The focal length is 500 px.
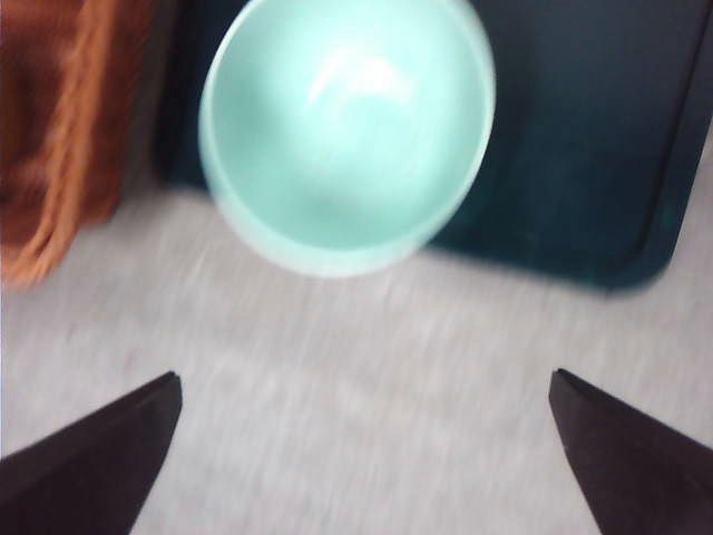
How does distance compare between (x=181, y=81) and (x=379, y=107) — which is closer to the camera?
(x=379, y=107)

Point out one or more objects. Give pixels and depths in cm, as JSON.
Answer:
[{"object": "bowl", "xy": [348, 127], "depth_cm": 25.4}]

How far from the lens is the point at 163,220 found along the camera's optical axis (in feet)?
0.95

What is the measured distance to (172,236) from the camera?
11.35 inches

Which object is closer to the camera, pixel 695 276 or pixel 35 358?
pixel 695 276

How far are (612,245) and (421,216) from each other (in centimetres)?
9.3

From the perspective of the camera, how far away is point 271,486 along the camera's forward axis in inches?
10.86

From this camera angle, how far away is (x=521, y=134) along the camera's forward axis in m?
0.24

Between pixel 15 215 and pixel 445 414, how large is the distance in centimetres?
26.5

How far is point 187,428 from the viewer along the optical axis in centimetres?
28.8

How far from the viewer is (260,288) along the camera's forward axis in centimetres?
27.6

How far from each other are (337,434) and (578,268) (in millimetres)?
148

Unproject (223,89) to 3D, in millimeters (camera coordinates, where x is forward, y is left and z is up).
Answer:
(217, 61, 76)

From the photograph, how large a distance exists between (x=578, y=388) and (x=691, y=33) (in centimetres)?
19.4

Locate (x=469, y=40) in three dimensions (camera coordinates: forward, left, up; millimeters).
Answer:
(190, -39, 85)

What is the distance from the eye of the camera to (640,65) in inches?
8.83

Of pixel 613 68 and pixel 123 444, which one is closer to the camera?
pixel 123 444

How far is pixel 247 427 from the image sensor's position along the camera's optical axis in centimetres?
27.9
